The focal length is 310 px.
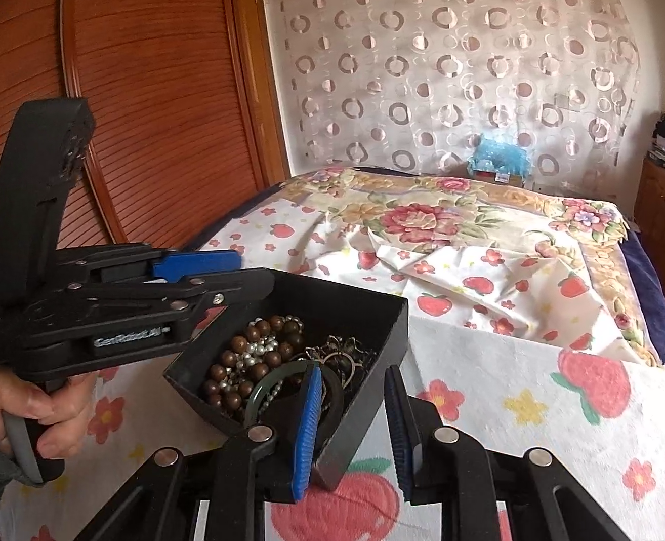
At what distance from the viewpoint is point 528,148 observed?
1.503 meters

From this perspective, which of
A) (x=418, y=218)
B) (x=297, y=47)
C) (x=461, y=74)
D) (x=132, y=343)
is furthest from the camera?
(x=297, y=47)

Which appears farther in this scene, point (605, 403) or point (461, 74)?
point (461, 74)

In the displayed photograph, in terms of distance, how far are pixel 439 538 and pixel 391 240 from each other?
82.8 centimetres

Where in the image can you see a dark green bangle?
[274,387]

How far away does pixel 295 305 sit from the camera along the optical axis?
10.17 inches

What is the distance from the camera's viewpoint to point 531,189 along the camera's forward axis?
1.573 meters

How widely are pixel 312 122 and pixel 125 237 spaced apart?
5.390ft

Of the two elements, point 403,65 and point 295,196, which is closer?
point 295,196

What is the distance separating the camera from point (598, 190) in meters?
1.334

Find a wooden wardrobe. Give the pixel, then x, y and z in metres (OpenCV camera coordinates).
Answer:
(152, 109), at (-0.588, -0.534, 0.792)

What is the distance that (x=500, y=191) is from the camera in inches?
42.46

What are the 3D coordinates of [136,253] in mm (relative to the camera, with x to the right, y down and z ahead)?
(-121, -13, 165)

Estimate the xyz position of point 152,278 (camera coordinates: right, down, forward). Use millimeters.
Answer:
(-109, 3, 166)

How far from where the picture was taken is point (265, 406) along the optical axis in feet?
0.653

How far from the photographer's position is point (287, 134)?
2191 millimetres

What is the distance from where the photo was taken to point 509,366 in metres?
0.206

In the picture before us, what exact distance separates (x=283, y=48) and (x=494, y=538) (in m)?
2.420

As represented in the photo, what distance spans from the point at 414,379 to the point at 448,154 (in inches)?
74.55
